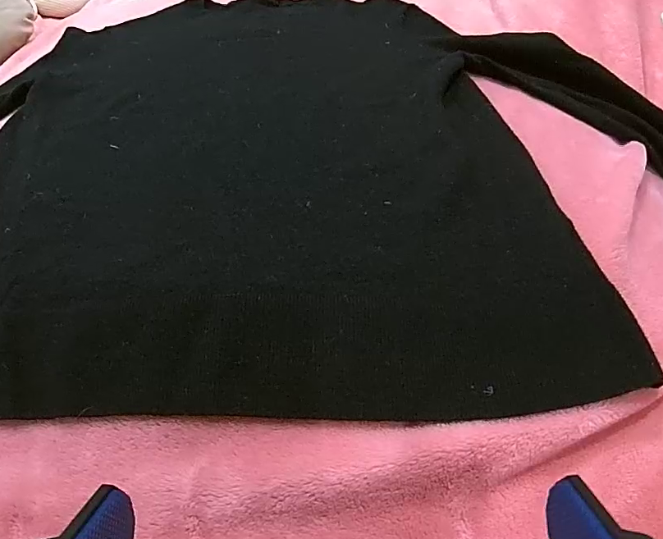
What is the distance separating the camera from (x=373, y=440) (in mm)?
189

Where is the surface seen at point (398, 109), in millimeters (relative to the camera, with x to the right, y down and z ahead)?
(45, -111, 336)

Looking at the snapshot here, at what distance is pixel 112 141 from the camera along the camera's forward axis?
1.023ft

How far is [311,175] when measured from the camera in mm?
281

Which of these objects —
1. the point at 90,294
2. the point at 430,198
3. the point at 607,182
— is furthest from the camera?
the point at 607,182

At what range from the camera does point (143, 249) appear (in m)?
0.243

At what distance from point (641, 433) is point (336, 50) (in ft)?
1.224

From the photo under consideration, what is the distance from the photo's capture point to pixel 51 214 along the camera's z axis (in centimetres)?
26.5

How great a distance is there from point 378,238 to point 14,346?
187mm

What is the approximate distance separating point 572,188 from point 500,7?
0.425 metres

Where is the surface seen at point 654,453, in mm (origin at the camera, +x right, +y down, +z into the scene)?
(152, 81, 191)

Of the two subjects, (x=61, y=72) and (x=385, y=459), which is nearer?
(x=385, y=459)

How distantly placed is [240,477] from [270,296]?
8.1 centimetres

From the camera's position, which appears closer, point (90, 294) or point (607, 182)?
point (90, 294)

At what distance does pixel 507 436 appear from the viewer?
0.188 meters

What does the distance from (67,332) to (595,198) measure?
32.2 centimetres

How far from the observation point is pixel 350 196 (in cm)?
27.0

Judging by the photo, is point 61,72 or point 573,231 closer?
point 573,231

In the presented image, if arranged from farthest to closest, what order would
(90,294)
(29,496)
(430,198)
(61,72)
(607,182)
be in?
(61,72) > (607,182) > (430,198) > (90,294) > (29,496)

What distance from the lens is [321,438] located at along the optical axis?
7.48 inches

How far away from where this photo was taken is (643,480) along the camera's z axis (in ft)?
0.595

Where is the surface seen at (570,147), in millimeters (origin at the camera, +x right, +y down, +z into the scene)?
(187, -102, 363)

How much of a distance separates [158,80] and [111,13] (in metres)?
0.443
